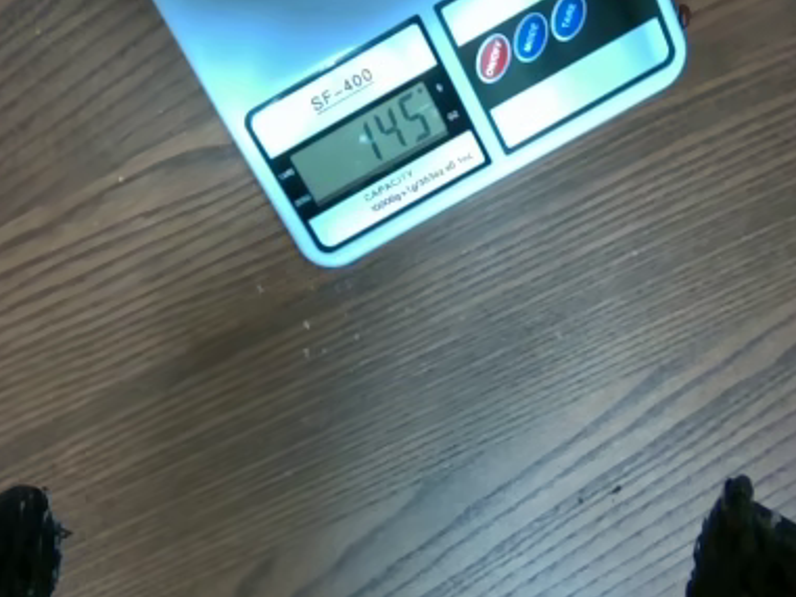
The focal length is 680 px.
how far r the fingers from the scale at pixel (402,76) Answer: Around 171 mm to the scale at pixel (402,76).
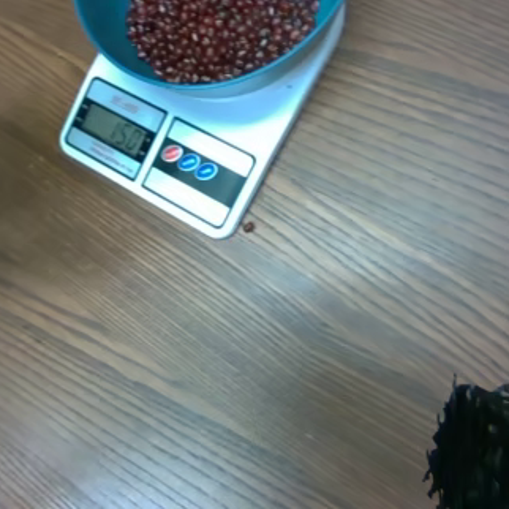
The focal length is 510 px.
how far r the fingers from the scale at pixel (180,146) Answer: Around 282 mm to the scale at pixel (180,146).
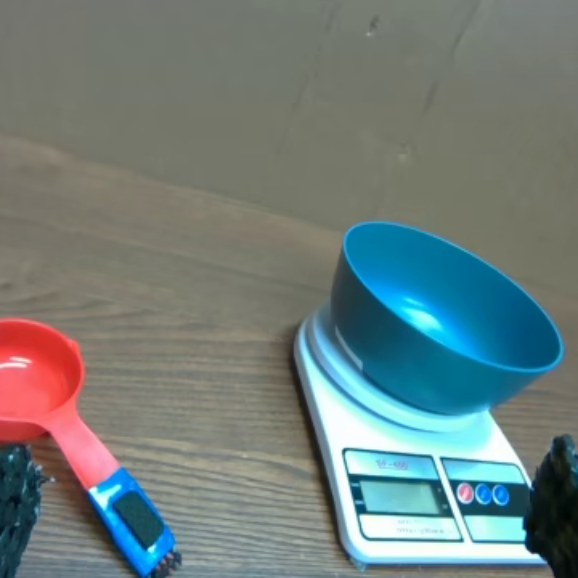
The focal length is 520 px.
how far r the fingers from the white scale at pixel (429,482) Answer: Around 257 mm to the white scale at pixel (429,482).
